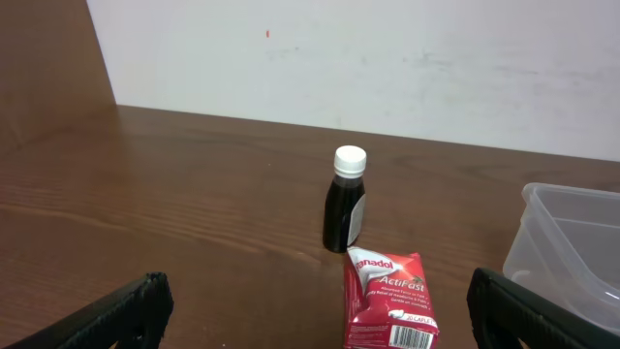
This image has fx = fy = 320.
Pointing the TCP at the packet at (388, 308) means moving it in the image down.
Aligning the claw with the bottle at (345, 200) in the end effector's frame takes 3.3 cm right and 8.6 cm down.
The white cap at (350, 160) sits 20.5 cm from the gripper's fingertips.
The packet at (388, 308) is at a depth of 23.9 cm.
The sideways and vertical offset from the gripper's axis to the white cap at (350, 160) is 3.5 cm right and 4.4 cm down.
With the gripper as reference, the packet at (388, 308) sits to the right.
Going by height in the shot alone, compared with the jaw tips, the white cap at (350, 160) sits higher.
